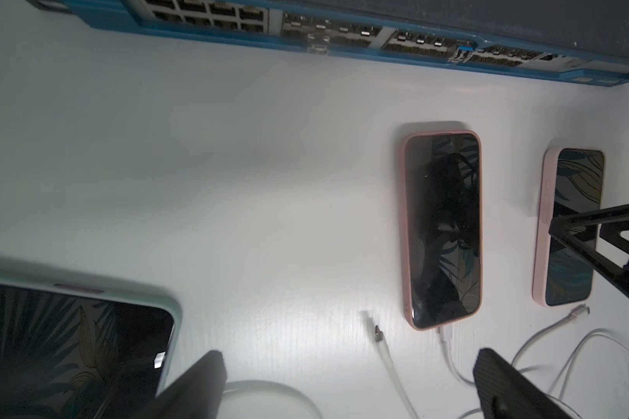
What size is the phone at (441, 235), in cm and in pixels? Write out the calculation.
Physical size ≈ 14.6 cm
Edges: (438, 132), (445, 323)
Size in the image = √((445 − 438)² + (323 − 132)²) = 191 px
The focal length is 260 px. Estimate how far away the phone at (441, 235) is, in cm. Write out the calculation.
Distance = focal length × physical size / size in the image = 260 × 14.6 / 191 = 19.9 cm
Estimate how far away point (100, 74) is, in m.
0.140
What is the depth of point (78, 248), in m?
0.144
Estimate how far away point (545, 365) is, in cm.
27.8
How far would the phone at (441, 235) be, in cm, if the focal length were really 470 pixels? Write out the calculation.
Distance = focal length × physical size / size in the image = 470 × 14.6 / 191 = 35.9 cm
